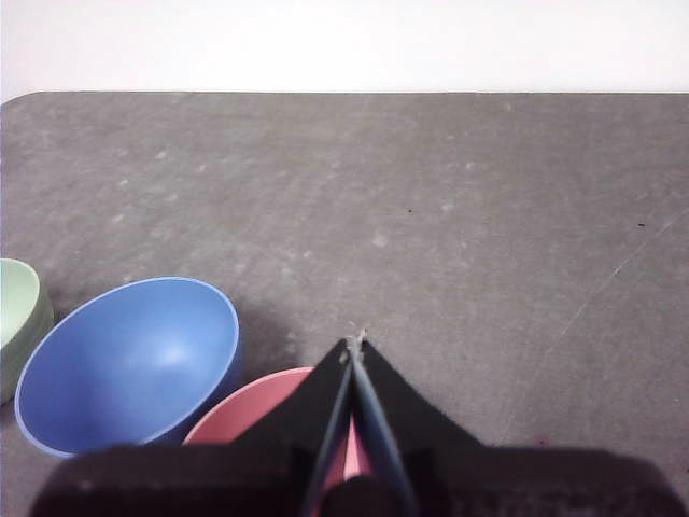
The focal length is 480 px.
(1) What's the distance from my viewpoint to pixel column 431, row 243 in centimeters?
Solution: 48 cm
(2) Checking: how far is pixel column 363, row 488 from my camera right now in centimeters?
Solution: 8 cm
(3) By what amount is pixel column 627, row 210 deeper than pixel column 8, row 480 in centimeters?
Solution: 14 cm
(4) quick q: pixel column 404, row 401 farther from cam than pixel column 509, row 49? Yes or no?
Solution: No
